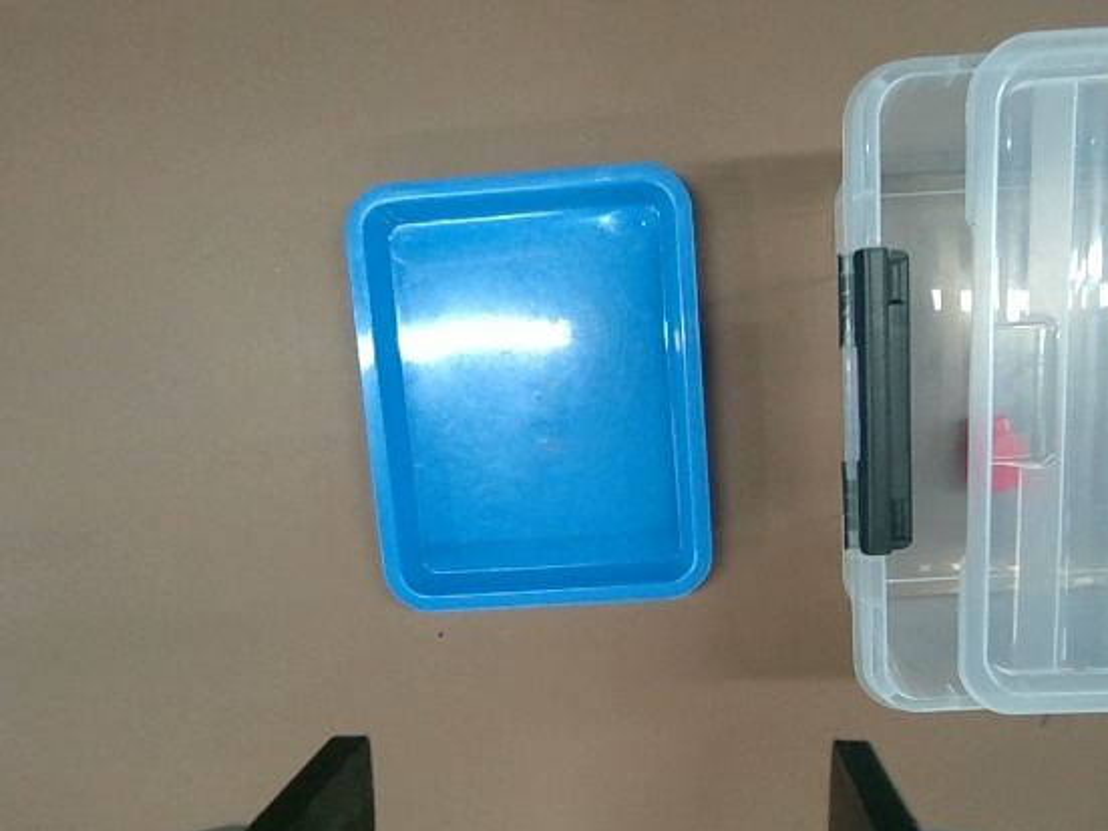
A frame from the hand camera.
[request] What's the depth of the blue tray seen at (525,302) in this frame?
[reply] 61.7 centimetres
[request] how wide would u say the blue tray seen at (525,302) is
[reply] 26.2 centimetres
